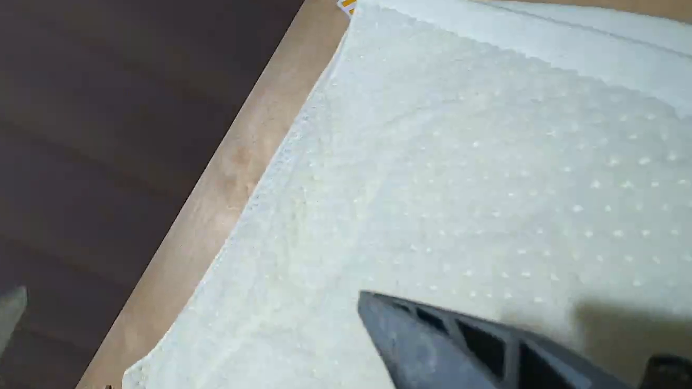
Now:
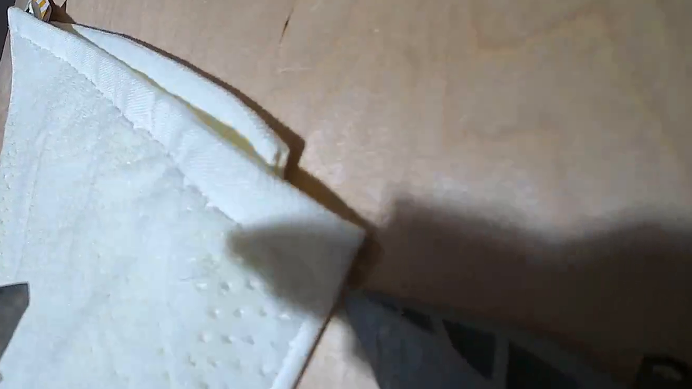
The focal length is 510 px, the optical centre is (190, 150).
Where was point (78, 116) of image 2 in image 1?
[513, 98]
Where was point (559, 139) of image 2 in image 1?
out of view
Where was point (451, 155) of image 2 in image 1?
out of view
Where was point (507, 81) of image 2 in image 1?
out of view
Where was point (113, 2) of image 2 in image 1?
out of view
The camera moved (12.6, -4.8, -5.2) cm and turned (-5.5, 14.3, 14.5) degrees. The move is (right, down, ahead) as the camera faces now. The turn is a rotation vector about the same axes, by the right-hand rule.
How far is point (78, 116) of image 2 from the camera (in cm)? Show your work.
In image 1: (513, 98)
Lens distortion: too large to triangulate
Estimated depth ≈ 26.7 cm
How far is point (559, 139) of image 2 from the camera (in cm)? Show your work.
In image 1: out of view, so can't triangulate
Estimated depth ≈ 8.8 cm
